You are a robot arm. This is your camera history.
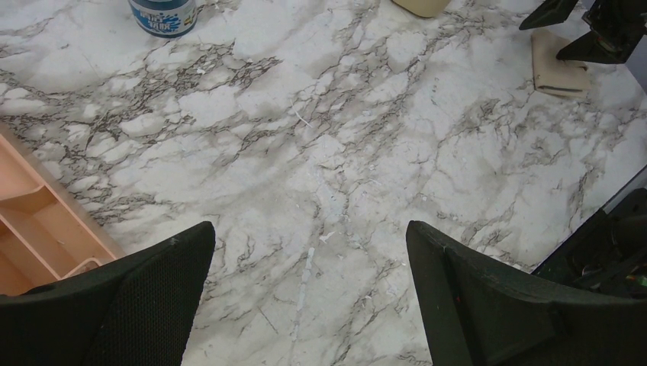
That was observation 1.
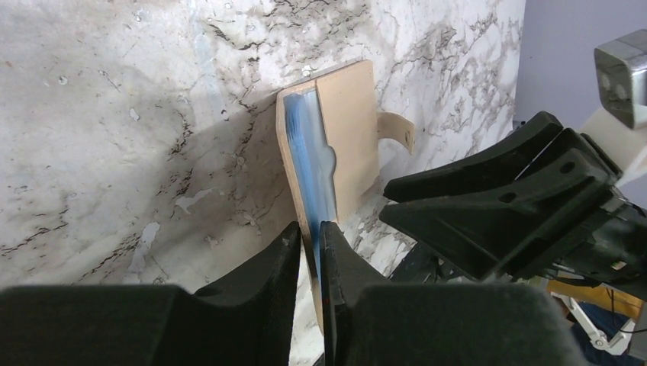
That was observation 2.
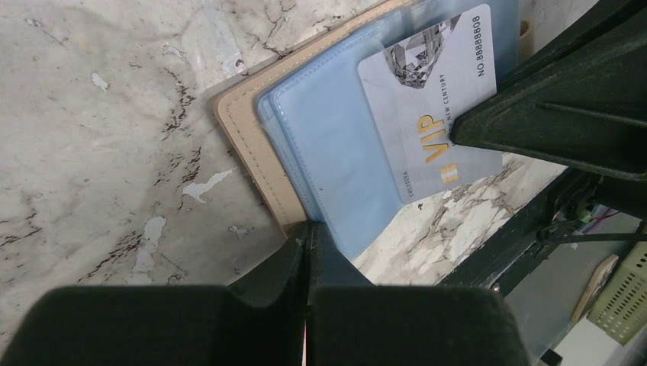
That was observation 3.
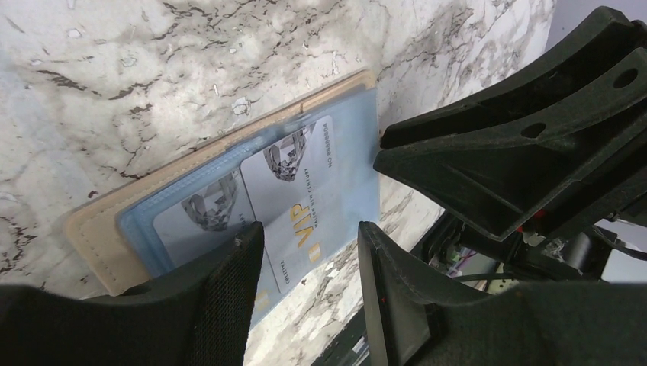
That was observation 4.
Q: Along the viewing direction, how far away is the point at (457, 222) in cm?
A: approx. 40.7cm
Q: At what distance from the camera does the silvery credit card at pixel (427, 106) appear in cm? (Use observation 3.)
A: approx. 14.5cm
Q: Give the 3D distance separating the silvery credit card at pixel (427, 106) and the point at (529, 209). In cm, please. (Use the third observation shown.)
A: approx. 22.1cm
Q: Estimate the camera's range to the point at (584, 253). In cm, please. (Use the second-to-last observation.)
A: approx. 49.6cm
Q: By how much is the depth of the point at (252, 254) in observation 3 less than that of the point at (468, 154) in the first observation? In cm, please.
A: 28.4cm
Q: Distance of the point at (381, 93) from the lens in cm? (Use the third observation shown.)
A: approx. 13.7cm
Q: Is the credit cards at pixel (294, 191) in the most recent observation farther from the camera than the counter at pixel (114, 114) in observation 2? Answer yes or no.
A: yes
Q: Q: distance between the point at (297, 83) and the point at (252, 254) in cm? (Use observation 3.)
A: approx. 7.4cm
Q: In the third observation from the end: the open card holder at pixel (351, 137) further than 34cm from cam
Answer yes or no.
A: no
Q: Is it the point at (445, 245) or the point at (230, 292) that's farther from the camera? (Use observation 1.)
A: the point at (230, 292)
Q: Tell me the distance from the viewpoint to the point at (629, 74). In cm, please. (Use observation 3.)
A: approx. 12.6cm
